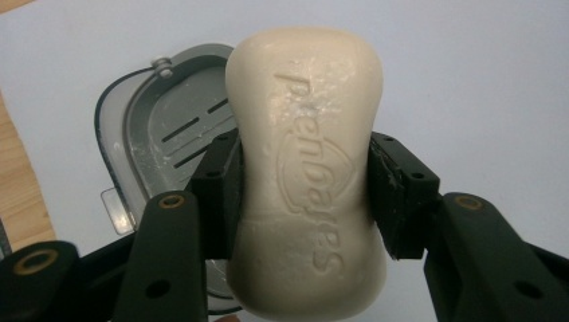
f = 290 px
am i right that the spot at column 35, row 184 is further from camera than the spot at column 466, row 227
Answer yes or no.
Yes.
what depth is the spot at column 348, row 269 at
Use mm. Leave out the unit.
75
What's the spatial distance between the spot at column 35, row 184 and the spot at column 348, row 269 in mm? Leave out the unit.
206
Guess how far the spot at column 511, row 62 is from the lens. Use mm. Leave out the unit.
202
